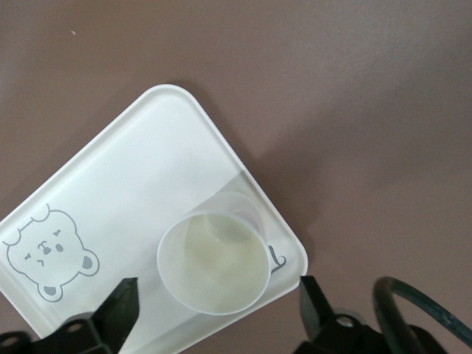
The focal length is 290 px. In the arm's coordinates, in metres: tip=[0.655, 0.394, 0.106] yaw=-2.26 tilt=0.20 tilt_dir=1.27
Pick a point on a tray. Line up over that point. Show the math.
Tray: at (147, 169)
Where the gripper would land: (243, 226)
Error right in the picture ≈ -0.090 m
Error up in the picture ≈ 0.048 m
Picture right, in the arm's axes = (cos(yaw), sin(yaw)) = (cos(-2.26), sin(-2.26)) = (-0.636, -0.772)
Picture up, in the arm's axes = (-sin(yaw), cos(yaw)) = (0.772, -0.636)
Move = error right × picture right + error up × picture up = -0.090 × (-0.636, -0.772) + 0.048 × (0.772, -0.636) = (0.094, 0.039) m
New position = tip + move = (0.655, 0.394) + (0.094, 0.039) = (0.749, 0.433) m
Distance to move = √(0.094² + 0.039²) = 0.102 m
Already lined up (within 0.02 m)? 0.102 ≥ 0.02, so no
